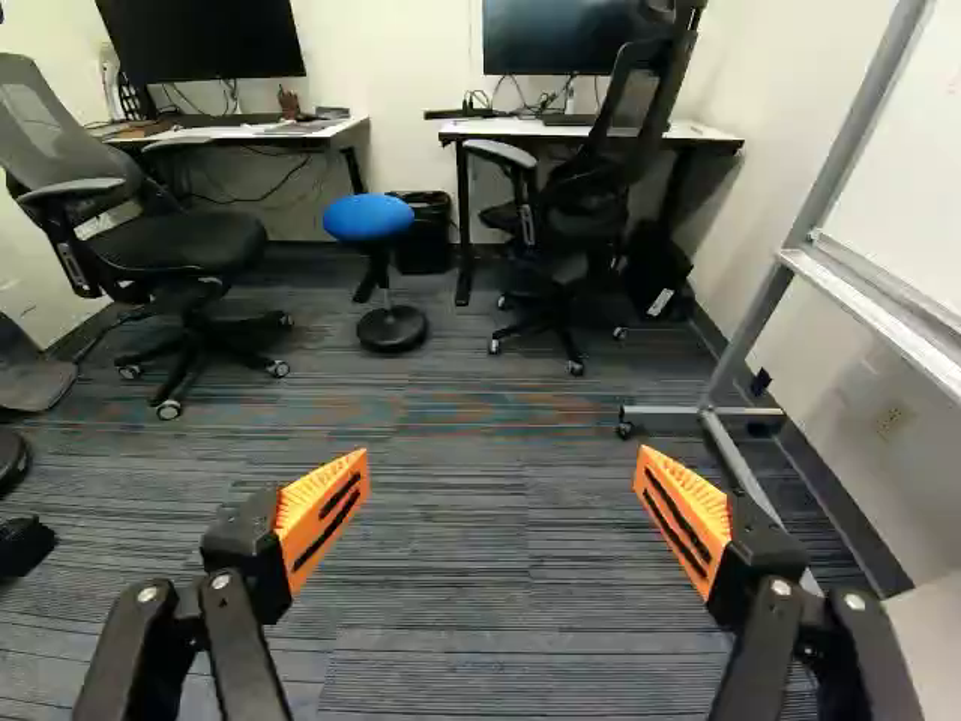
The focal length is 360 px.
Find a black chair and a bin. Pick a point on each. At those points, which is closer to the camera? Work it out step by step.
Black chair: at (556, 209), depth ≈ 121.1 cm
Bin: at (424, 232), depth ≈ 203.0 cm
Depths: 121.1 < 203.0
Answer: black chair
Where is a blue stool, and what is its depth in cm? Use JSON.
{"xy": [367, 218], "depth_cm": 121.5}
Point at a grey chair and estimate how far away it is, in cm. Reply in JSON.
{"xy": [167, 241], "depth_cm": 116.4}
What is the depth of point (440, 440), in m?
1.25
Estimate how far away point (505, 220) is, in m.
1.38
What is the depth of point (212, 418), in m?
1.32
